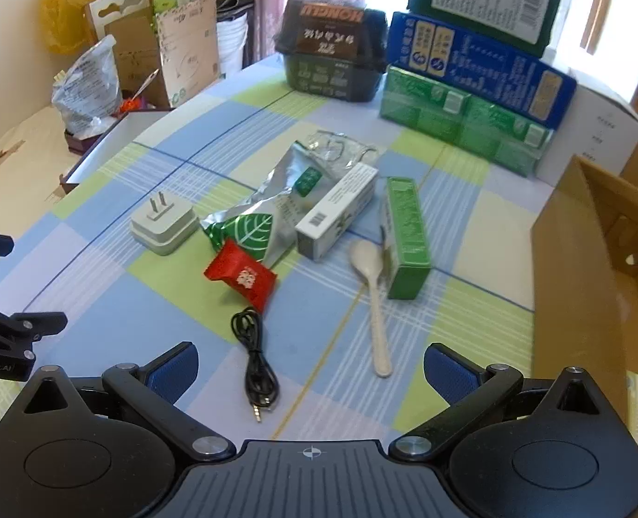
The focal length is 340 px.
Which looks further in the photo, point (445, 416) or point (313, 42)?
point (313, 42)

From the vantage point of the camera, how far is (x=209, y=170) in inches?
16.63

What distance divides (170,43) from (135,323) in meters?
1.07

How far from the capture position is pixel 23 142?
0.95 m

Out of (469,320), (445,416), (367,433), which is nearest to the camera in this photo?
(445,416)

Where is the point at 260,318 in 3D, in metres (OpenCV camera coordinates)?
(-0.048, 0.049, 0.284)

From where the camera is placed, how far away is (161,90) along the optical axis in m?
1.00

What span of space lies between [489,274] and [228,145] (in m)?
0.37

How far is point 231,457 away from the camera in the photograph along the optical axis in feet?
0.18

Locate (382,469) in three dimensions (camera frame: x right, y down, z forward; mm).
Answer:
(11, 36, 52)

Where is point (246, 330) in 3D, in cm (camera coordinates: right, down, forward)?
(-6.0, 6.0, 28.3)

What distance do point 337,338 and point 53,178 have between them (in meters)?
0.99

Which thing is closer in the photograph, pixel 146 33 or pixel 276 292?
pixel 276 292

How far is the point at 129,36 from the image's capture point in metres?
0.88

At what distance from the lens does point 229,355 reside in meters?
0.28

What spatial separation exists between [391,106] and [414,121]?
0.04 meters

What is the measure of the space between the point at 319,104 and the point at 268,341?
16.38 inches

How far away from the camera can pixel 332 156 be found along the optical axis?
0.40 m

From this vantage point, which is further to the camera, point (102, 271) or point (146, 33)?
point (146, 33)

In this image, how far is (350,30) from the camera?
1.466 ft

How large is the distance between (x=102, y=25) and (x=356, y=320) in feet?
4.68

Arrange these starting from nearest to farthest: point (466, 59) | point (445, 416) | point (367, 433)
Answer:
point (445, 416) → point (367, 433) → point (466, 59)

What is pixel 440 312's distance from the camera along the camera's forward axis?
316mm
